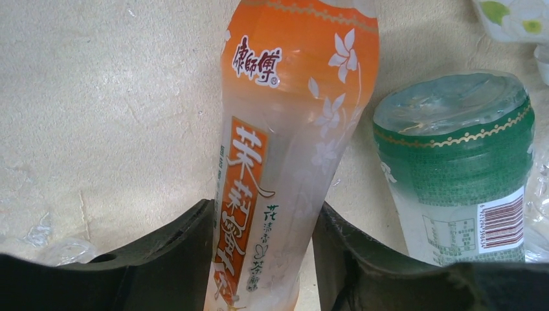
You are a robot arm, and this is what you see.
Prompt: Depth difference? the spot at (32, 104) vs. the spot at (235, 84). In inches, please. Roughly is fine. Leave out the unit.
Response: 2

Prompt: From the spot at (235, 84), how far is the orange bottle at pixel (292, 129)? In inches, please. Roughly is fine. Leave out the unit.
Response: 1

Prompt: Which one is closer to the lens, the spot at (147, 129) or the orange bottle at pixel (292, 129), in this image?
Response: orange bottle at pixel (292, 129)

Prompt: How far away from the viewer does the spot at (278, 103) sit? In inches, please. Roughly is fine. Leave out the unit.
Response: 4

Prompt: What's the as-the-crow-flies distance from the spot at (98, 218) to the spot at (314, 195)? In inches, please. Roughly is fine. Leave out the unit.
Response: 6

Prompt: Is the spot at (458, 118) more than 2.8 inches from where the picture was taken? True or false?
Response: True.

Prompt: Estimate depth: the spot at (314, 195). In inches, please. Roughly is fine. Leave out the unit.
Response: 4

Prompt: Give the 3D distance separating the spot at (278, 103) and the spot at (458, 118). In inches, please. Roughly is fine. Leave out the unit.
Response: 3

